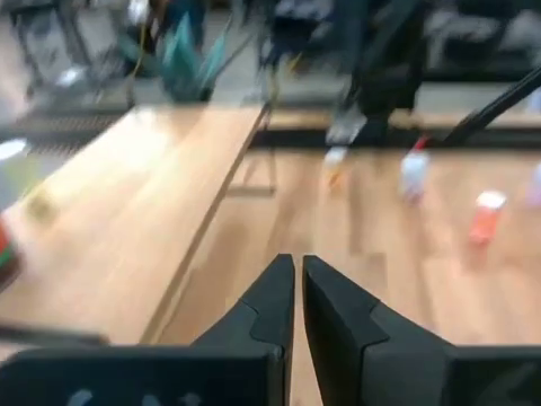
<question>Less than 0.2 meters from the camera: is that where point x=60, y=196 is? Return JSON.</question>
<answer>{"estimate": false}</answer>
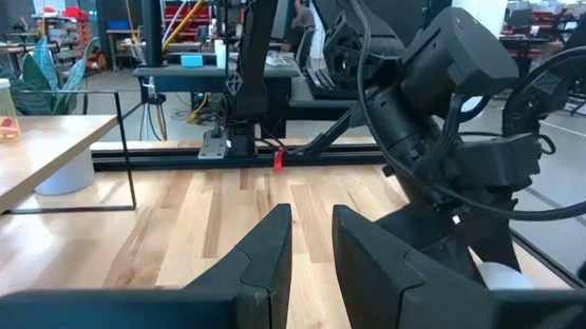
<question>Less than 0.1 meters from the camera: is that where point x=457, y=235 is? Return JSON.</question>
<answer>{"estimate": false}</answer>
